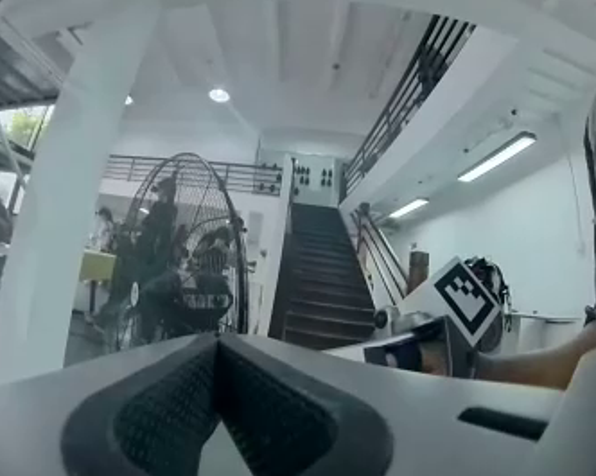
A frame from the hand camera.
What's the distance from my viewpoint to pixel [431, 164] (cm)? Round it. Number only.

328

What distance is pixel [413, 304] from the camera at (cm)? Round it. Number only.

25

Pixel [35, 67] closer than pixel [433, 83]?

Yes

